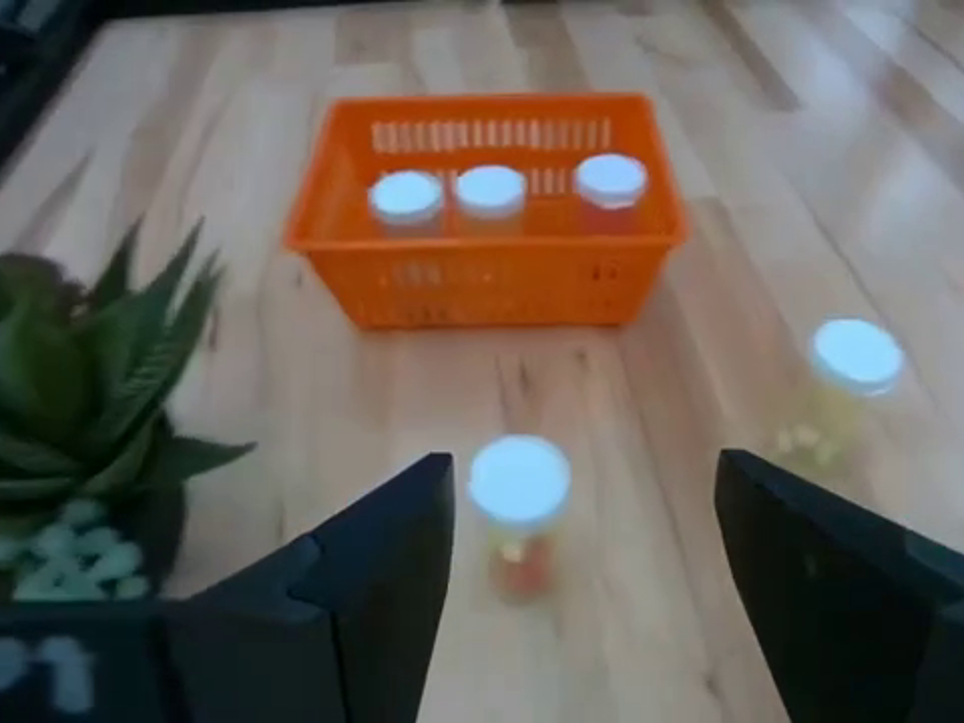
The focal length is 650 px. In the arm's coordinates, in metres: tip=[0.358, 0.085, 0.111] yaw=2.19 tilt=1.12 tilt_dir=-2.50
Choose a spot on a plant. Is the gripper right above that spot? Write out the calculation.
Plant: at (37, 382)
Spot straight below the gripper: (584, 701)
Error right in the image ≈ -0.123 m
Error up in the image ≈ 0.035 m
Image right, in the arm's axes = (cos(yaw), sin(yaw)) = (cos(2.19), sin(2.19)) = (-0.580, 0.814)
Image up, in the arm's axes = (-sin(yaw), cos(yaw)) = (-0.814, -0.580)
Move = error right × image right + error up × image up = -0.123 × (-0.580, 0.814) + 0.035 × (-0.814, -0.580) = (0.043, -0.120) m
Goal = tip + move = (0.358, 0.085) + (0.043, -0.120) = (0.401, -0.035) m
Distance to move = √(0.043² + (-0.120)²) = 0.127 m
Lined up (within 0.02 m)? 0.127 ≥ 0.02, so no
